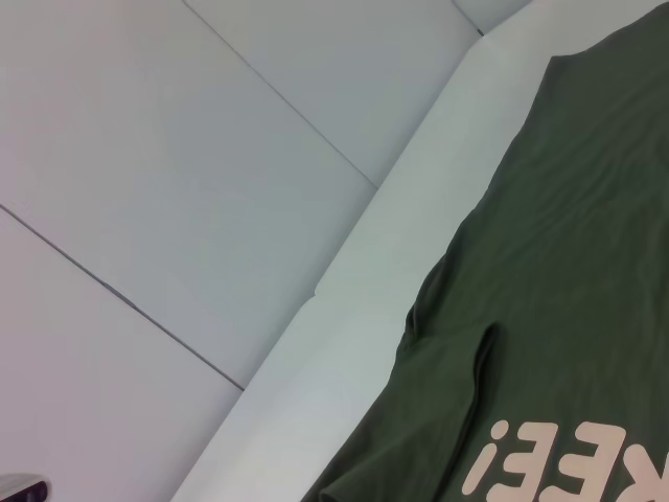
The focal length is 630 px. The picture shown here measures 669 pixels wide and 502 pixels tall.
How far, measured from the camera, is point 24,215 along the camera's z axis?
2.524 ft

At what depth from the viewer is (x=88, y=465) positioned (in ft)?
2.53

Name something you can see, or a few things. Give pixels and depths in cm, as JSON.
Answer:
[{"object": "pale panelled wall", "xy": [158, 157], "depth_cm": 85.6}]

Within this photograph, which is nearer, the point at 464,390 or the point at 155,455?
the point at 464,390

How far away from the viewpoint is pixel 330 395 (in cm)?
63.2

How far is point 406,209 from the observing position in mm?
835

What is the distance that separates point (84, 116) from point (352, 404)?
20.31 inches

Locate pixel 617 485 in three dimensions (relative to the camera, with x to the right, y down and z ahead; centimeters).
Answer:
(13.2, 11.1, 30.6)

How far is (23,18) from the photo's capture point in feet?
2.60

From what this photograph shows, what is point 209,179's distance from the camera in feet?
2.92

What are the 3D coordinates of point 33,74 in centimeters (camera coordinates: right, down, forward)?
(-37.9, -22.1, 79.1)

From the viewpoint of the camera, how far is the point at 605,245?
43.8 cm

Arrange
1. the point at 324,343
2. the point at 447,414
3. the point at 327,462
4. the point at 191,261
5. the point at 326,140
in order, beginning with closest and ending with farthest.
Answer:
the point at 447,414 < the point at 327,462 < the point at 324,343 < the point at 191,261 < the point at 326,140

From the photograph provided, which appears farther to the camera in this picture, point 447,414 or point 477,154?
point 477,154

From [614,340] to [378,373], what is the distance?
254 mm

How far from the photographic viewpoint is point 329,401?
62.7cm

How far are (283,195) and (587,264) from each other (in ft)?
1.87

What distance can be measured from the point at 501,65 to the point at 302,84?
0.972ft
